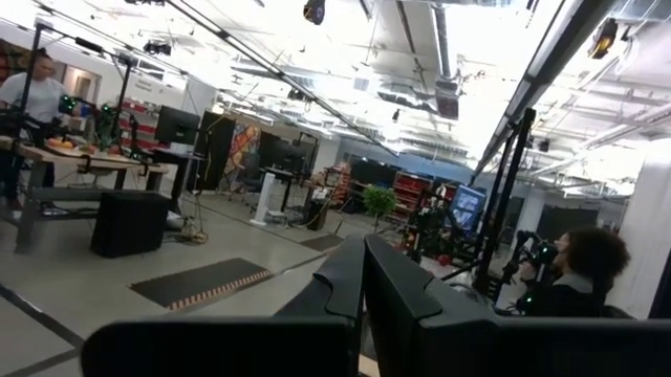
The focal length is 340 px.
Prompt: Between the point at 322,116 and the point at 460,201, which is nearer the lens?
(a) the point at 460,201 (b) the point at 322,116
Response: (a) the point at 460,201

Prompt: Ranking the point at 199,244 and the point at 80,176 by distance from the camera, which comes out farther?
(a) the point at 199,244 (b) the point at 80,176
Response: (a) the point at 199,244

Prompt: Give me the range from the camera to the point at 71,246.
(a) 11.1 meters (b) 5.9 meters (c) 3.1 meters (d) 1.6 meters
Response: (c) 3.1 meters

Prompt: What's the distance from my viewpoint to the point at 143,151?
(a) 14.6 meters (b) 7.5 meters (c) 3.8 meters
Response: (c) 3.8 meters

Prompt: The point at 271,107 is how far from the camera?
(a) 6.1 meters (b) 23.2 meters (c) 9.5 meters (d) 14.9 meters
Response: (a) 6.1 meters

